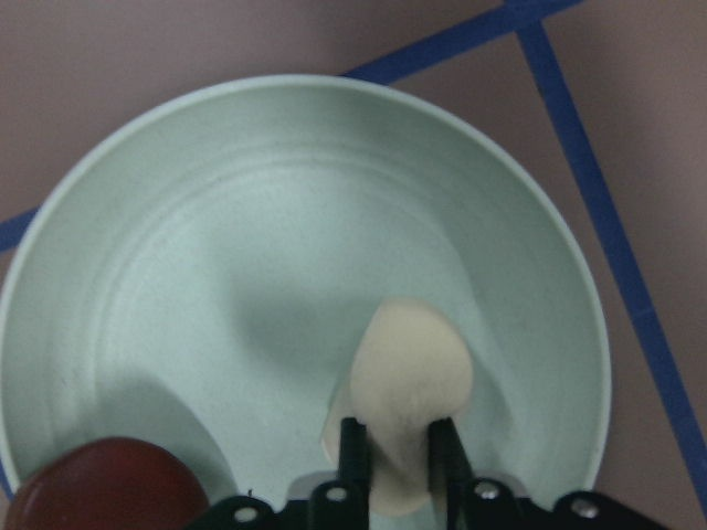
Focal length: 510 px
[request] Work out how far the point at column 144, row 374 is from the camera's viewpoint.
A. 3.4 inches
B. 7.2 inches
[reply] B. 7.2 inches
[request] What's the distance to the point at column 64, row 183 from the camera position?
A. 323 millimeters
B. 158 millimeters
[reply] B. 158 millimeters
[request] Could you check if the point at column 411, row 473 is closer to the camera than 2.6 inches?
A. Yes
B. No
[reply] B. No
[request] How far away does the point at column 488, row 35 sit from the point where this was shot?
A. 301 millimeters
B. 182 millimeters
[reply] B. 182 millimeters
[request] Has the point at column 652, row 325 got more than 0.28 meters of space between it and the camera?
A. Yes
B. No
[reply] B. No
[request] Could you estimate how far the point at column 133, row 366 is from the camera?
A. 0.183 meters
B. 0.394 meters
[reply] A. 0.183 meters
